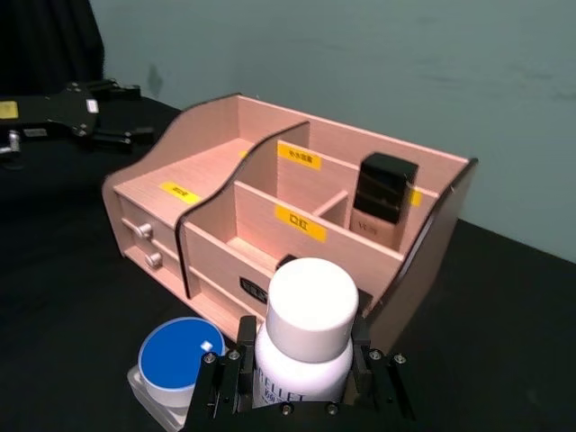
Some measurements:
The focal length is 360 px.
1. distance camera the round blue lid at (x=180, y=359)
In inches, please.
approx. 8.8 in
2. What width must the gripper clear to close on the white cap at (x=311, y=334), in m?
approx. 0.032 m
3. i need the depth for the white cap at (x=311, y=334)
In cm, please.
approx. 12.2 cm
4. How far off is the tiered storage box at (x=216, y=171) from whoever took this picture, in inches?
approx. 14.8 in
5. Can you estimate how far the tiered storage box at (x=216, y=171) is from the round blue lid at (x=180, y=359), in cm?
approx. 20.6 cm
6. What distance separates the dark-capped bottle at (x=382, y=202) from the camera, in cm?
approx. 25.9 cm
